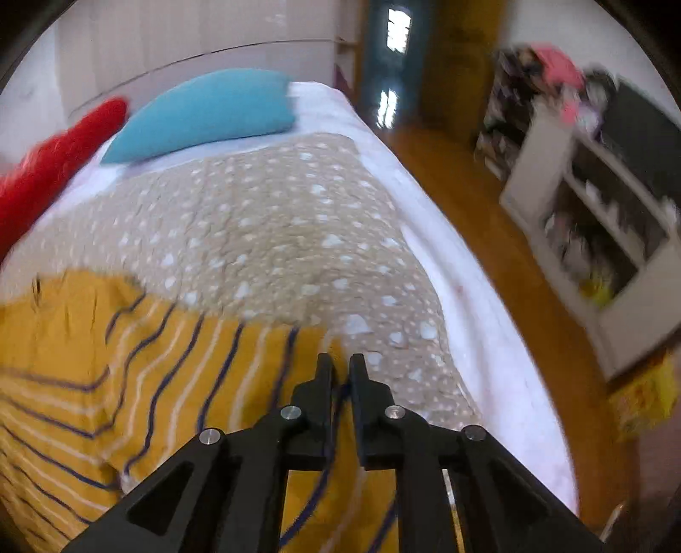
the spot at (309, 275) observed depth:
9 in
range delta the spot at (412, 107) minus the spot at (474, 358):
85 in
Distance (the spot at (412, 107), the spot at (424, 235)):
118 in
farther one between the spot at (147, 326) and the spot at (424, 235):
the spot at (424, 235)
